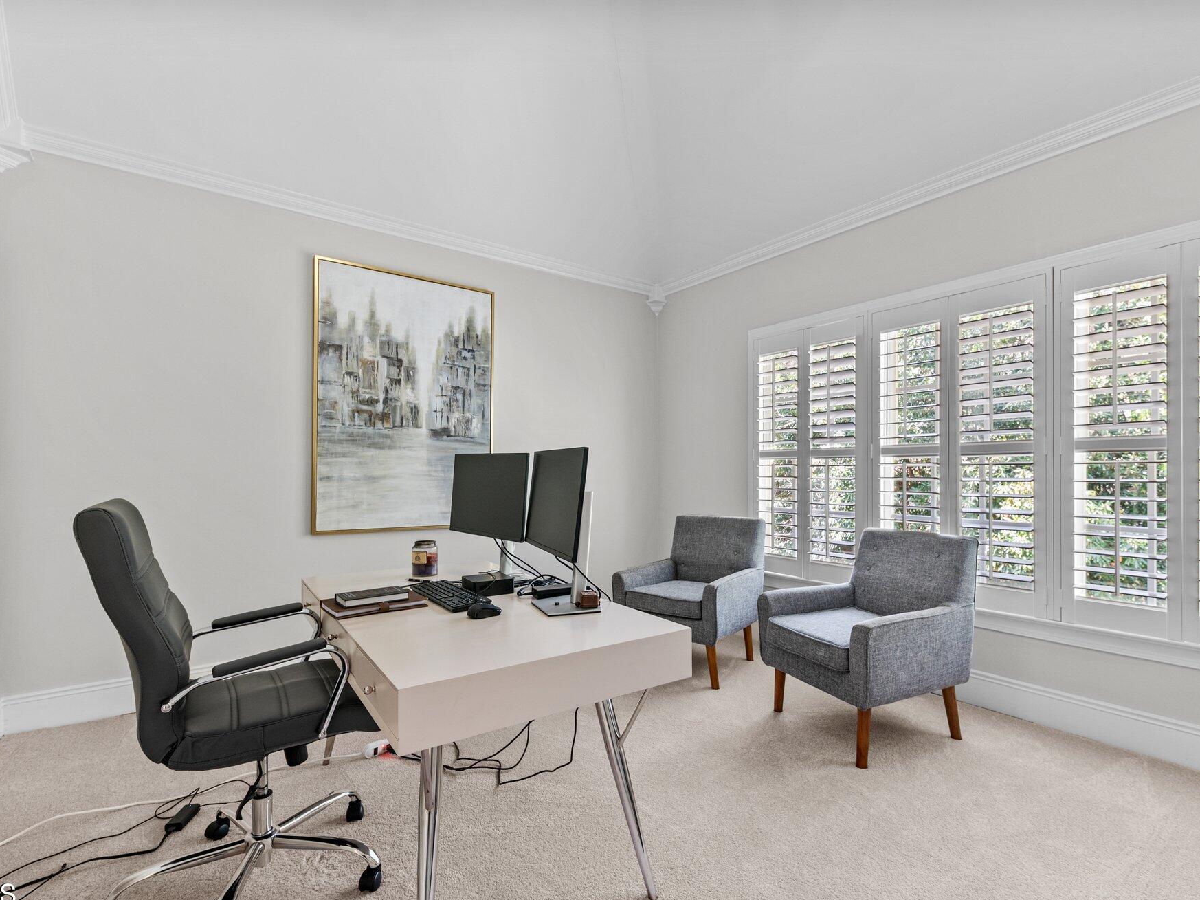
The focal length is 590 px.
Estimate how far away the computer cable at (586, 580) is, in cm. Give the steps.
Edge pixels: (556, 556), (573, 605)
Real size ≈ 14.6 cm
Size in the image = √((573 - 556)² + (605 - 556)²) = 52 px
Distance = focal length · real size / size in the image = 590 · 14.6 / 52 = 165.7 cm
